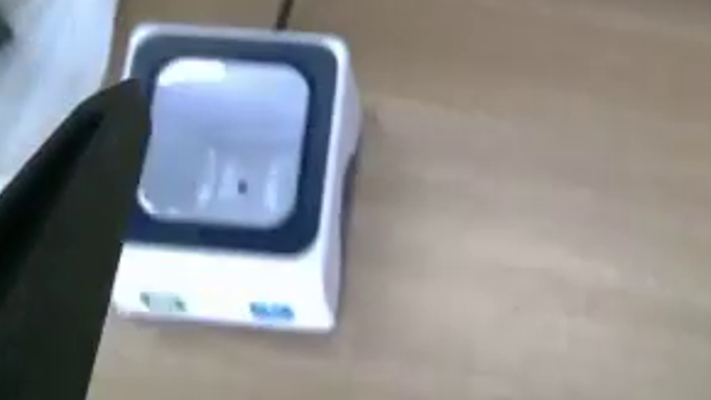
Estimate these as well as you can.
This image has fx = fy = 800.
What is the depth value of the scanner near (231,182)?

I'd estimate 320 millimeters.

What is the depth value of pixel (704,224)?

I'd estimate 379 millimeters.

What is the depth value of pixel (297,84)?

I'd estimate 335 millimeters.

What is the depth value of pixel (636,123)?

I'd estimate 400 millimeters.

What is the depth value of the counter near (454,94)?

I'd estimate 408 millimeters.

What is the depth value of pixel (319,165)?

I'd estimate 325 millimeters.

